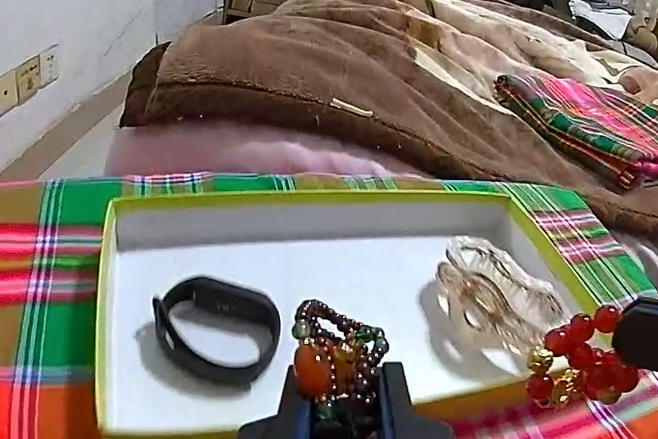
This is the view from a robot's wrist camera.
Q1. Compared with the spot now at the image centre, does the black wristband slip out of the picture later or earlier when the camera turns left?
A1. later

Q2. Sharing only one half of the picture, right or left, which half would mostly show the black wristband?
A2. left

